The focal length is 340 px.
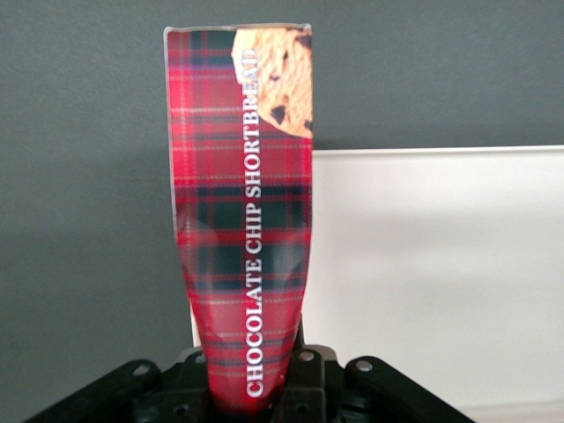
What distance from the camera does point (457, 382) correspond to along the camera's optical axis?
0.33m

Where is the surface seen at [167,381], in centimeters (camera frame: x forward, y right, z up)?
(11.2, -3.8, -5.4)

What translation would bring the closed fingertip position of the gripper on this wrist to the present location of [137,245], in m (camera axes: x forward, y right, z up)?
(0.121, -0.110, 0.028)

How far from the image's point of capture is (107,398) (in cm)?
9.6

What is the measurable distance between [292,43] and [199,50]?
2.3 cm

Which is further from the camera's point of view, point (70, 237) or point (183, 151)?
point (70, 237)

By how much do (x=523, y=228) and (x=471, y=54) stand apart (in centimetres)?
16.0

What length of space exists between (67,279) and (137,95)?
0.16 metres

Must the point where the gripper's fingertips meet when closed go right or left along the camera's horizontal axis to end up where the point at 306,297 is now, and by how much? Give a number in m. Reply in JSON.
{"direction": "right", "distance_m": 0.031}

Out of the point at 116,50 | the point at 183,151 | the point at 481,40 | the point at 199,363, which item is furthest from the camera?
the point at 481,40

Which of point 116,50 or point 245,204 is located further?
point 116,50

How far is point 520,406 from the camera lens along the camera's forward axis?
0.34 m

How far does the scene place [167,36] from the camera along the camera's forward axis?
0.08 m

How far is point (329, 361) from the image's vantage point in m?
0.12

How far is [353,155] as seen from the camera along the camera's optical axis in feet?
0.92

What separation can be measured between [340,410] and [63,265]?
26.9cm

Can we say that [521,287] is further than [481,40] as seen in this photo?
Yes

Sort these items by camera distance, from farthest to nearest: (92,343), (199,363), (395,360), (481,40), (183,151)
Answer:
1. (395,360)
2. (92,343)
3. (481,40)
4. (199,363)
5. (183,151)

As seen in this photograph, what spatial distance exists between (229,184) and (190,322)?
248 millimetres

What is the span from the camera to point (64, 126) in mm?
261

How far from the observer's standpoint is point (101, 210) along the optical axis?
0.28m

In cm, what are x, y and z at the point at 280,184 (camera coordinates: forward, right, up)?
(8.8, -0.1, 0.8)

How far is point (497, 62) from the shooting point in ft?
0.92

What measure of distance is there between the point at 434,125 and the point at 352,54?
0.09 m

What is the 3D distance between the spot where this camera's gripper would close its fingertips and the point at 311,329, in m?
0.16

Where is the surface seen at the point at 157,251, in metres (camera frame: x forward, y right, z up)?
(0.287, -0.107, -0.030)

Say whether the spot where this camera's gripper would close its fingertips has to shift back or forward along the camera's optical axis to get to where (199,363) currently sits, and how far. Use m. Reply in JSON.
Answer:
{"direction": "back", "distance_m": 0.050}
